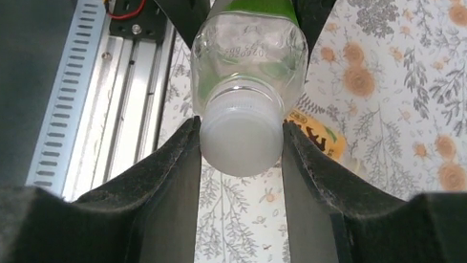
The width of the white cap @ x=242, y=135 is 3 cm.
The distance between the lens and the yellow label @ x=327, y=140 is 41 cm.
The depth at the white cap @ x=242, y=135 is 13 cm.
